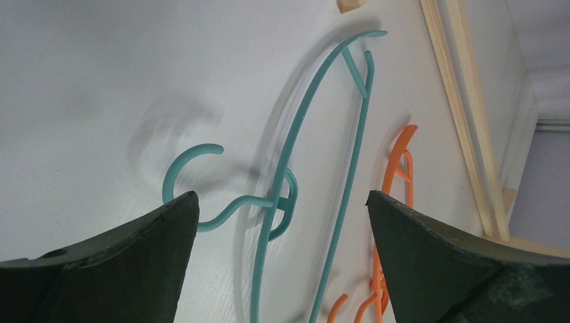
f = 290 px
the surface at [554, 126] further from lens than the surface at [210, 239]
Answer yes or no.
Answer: Yes.
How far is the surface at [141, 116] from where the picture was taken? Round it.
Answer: 0.18 meters.
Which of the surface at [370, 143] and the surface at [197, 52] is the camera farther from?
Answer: The surface at [370, 143].
